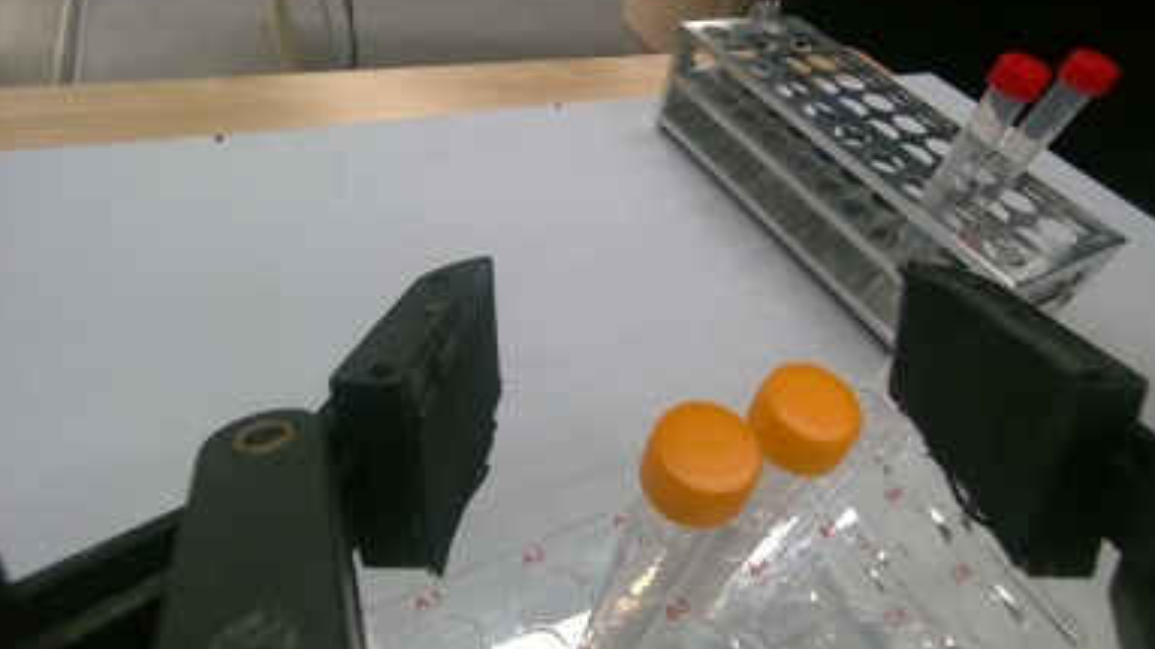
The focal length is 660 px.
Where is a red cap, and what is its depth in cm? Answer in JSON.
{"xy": [1090, 73], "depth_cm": 28.7}
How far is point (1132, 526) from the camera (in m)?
0.067
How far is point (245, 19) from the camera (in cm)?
188.0
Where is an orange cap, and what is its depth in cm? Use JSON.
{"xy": [704, 460], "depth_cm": 11.5}
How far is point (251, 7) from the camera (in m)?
1.934
